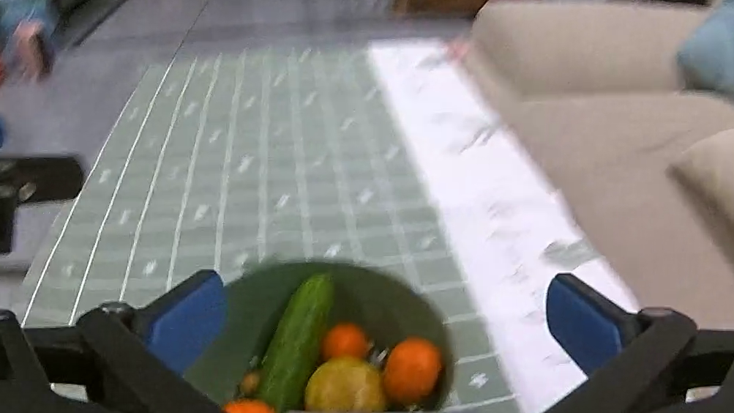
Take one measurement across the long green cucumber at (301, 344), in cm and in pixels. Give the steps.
Actual span ~ 3.8 cm
Edge pixels: (273, 334), (320, 351)
Apparent span = sqrt((320 - 273)**2 + (351 - 334)**2) = 50 px
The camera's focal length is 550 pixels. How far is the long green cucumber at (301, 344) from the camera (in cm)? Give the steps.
Distance = focal length * actual span / apparent span = 550 * 3.8 / 50 = 41.8 cm
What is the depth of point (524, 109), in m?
0.873
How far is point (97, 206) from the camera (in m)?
0.622
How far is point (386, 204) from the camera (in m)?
0.644
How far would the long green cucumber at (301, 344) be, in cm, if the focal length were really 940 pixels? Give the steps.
Distance = focal length * actual span / apparent span = 940 * 3.8 / 50 = 71.4 cm
